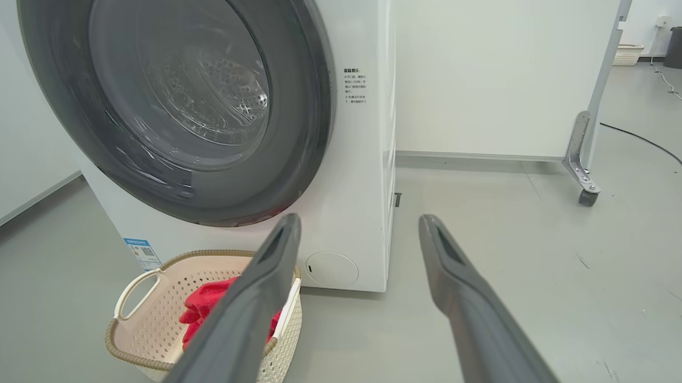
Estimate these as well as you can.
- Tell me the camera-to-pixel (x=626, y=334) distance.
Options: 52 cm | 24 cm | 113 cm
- 52 cm
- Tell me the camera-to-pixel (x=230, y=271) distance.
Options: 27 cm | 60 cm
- 60 cm
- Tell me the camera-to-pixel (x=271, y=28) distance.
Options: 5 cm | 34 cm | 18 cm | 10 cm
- 34 cm
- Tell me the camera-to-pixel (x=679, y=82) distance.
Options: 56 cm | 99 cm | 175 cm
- 175 cm
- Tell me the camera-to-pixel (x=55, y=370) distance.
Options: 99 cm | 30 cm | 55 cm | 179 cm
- 55 cm
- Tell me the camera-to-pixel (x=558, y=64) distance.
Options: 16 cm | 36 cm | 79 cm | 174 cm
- 79 cm
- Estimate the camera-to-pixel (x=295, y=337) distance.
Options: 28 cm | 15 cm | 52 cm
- 52 cm
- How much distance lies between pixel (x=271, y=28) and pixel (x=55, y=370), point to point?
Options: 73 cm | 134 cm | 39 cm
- 73 cm
